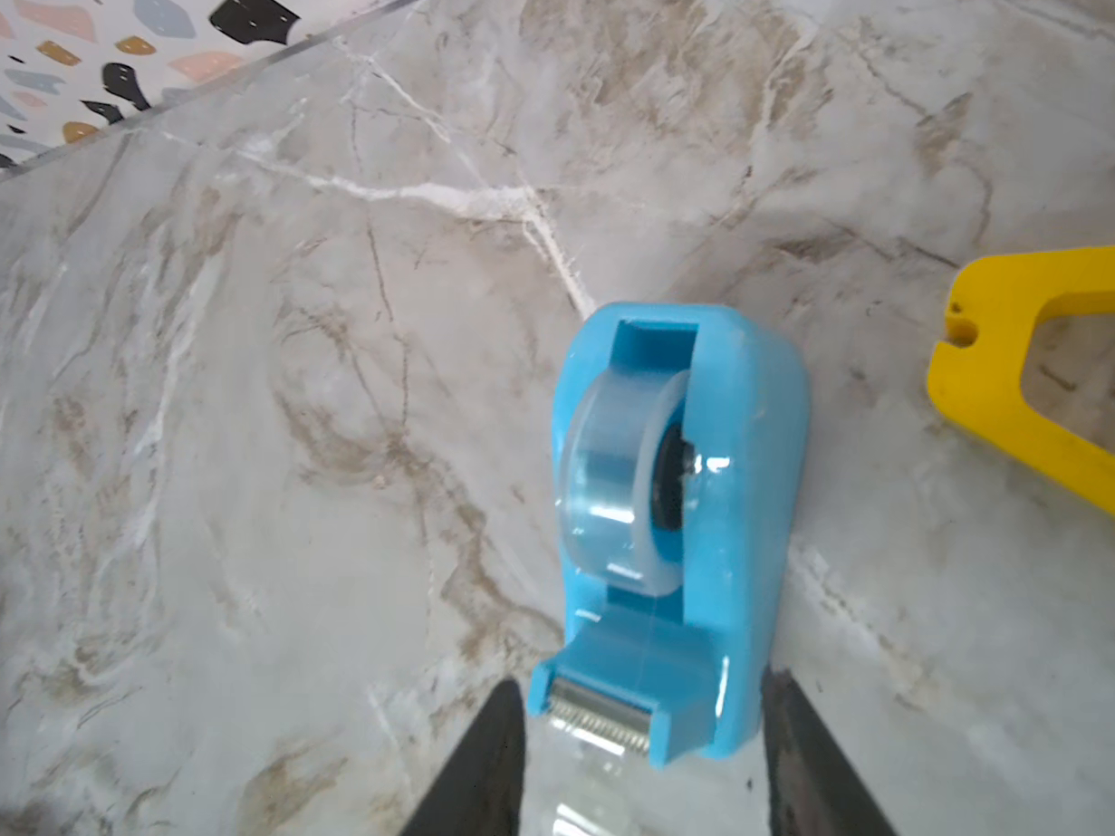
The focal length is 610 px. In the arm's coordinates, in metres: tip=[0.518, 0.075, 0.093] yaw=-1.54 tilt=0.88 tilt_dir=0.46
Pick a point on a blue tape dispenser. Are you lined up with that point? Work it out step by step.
Blue tape dispenser: at (684, 387)
Spot straight below the gripper: (745, 671)
Offset right in the picture ~ -0.003 m
Offset up in the picture ~ 0.055 m
Picture right, in the arm's axes = (cos(yaw), sin(yaw)) = (cos(-1.54), sin(-1.54)) = (0.031, -1.000)
Picture up, in the arm's axes = (-sin(yaw), cos(yaw)) = (1.000, 0.031)
Move = offset right * picture right + offset up * picture up = -0.003 * (0.031, -1.000) + 0.055 * (1.000, 0.031) = (0.055, 0.005) m
Goal = tip + move = (0.518, 0.075) + (0.055, 0.005) = (0.573, 0.080) m
Length of the move = sqrt(0.055**2 + 0.005**2) = 0.055 m
Lined up (within 0.02 m)? 0.055 >= 0.02, so no
